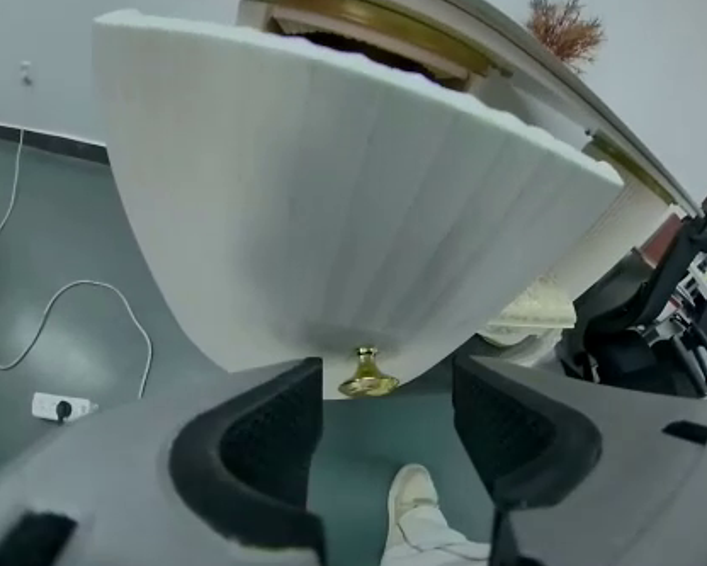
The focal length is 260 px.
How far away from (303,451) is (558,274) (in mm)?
757

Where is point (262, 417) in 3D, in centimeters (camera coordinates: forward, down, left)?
(7.6, 4.2, 2.8)

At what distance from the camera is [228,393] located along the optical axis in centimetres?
8.2

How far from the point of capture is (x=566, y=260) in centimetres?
54.4

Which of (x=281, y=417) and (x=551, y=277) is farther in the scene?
(x=551, y=277)

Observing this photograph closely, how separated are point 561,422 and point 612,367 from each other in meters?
1.393

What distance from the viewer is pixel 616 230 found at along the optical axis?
0.418 metres

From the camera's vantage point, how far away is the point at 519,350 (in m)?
0.586

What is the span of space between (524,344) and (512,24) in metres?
0.658

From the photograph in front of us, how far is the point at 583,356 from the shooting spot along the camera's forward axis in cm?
112.8

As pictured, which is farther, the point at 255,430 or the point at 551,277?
the point at 551,277

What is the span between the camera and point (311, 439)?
10.1 centimetres

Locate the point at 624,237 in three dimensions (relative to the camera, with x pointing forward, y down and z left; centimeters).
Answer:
(41.9, -8.2, -65.9)

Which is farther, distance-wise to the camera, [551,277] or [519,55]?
[551,277]

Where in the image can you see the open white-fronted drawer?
(339, 209)

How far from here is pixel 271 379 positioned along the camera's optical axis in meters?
0.093

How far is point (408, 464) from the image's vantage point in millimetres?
579
